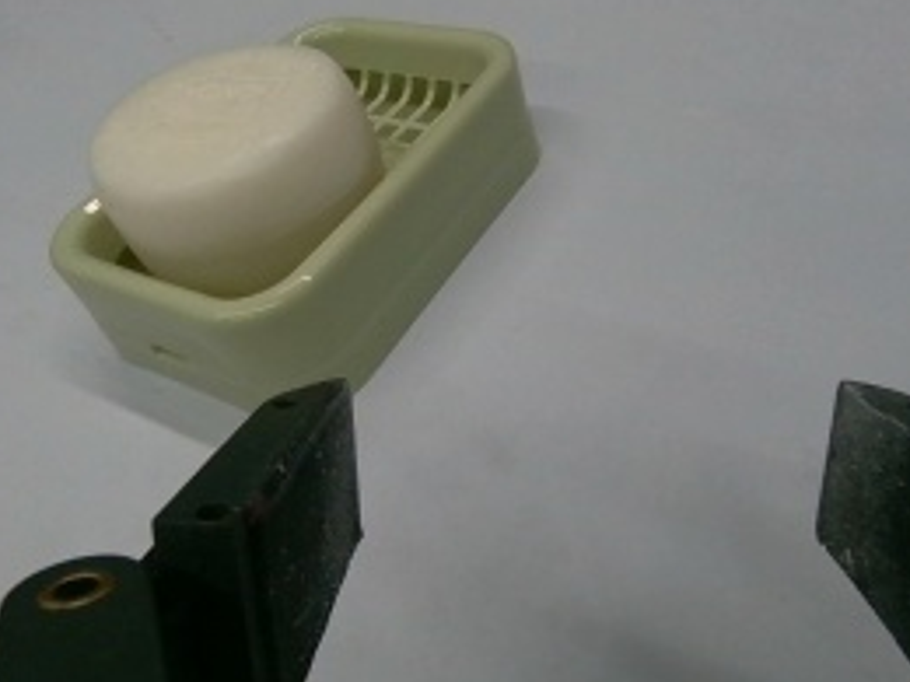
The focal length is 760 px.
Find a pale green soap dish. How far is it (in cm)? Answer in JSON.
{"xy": [309, 330], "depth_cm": 16.7}
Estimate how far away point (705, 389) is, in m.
0.17
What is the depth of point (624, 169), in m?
0.22
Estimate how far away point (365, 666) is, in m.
0.14
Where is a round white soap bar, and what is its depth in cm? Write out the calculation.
Pixel: (236, 166)
Endpoints: (128, 237), (352, 88)
Size in the image = √((352 - 128)² + (237 - 88)²) = 269 px
True size ≈ 6.1 cm
Distance from the camera = focal length · true size / size in the image = 760 · 6.1 / 269 = 17.2 cm
